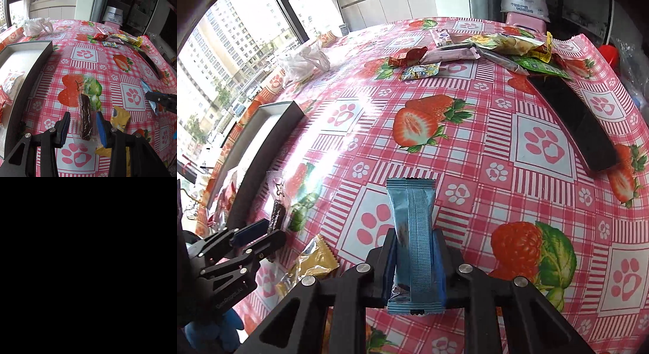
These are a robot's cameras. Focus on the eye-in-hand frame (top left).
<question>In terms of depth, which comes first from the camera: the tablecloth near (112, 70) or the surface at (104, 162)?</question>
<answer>surface at (104, 162)</answer>
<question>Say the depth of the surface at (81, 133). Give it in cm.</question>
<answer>10.0</answer>
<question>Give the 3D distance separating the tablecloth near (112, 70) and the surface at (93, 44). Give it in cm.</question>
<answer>12.5</answer>
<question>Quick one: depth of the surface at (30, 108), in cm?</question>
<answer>11.8</answer>
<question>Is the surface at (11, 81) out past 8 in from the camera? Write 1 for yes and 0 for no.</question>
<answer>0</answer>
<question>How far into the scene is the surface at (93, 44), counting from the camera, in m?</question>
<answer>0.261</answer>
